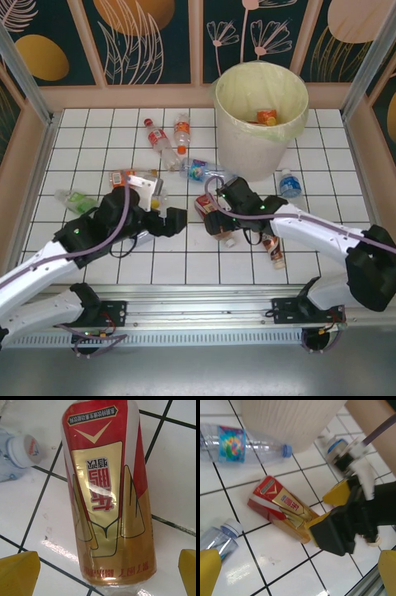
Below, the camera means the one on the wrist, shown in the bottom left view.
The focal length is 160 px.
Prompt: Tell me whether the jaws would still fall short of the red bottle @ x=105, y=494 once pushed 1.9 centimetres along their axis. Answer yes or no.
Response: yes

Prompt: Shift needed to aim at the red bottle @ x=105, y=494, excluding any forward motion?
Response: left: 0.2 centimetres / up: 2.6 centimetres

